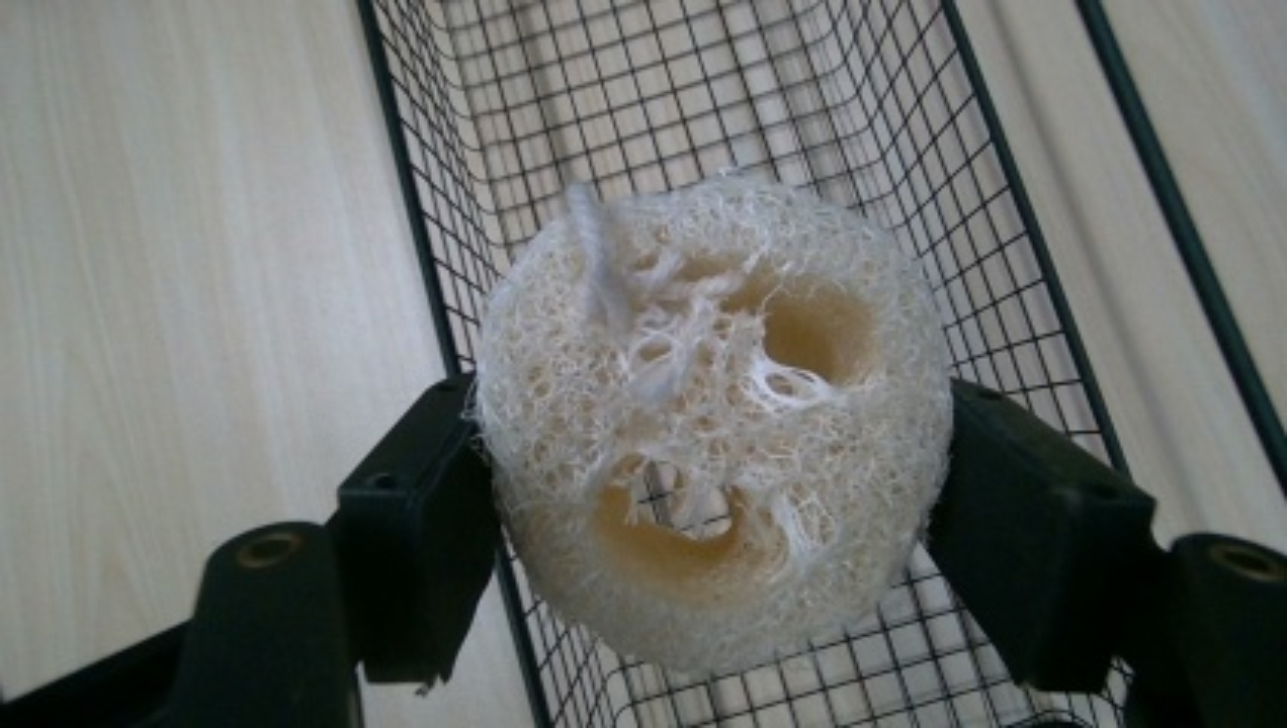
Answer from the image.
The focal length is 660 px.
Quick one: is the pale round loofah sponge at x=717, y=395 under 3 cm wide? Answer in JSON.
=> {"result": false}
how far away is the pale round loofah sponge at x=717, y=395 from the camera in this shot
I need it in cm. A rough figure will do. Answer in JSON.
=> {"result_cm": 8}
